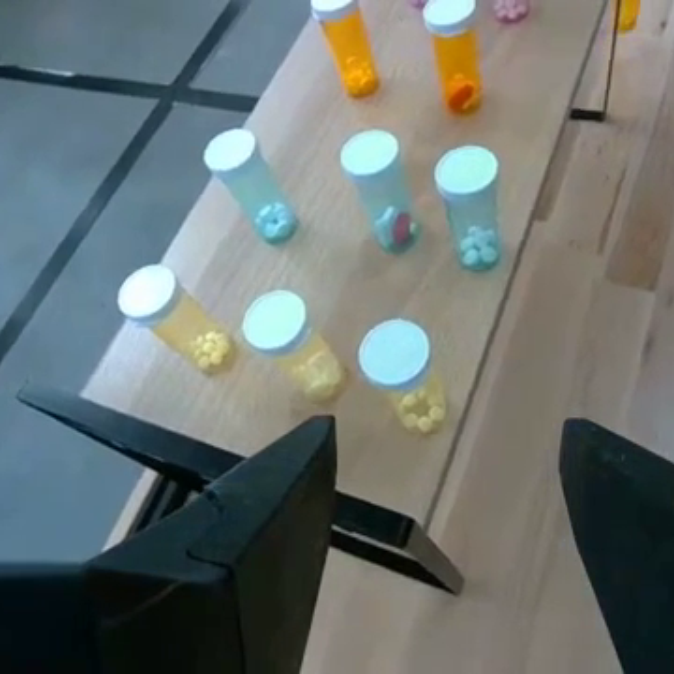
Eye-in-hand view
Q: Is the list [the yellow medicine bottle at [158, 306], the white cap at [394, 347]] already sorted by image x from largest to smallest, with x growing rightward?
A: No.
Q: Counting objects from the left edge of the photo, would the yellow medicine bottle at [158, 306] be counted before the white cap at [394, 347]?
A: Yes.
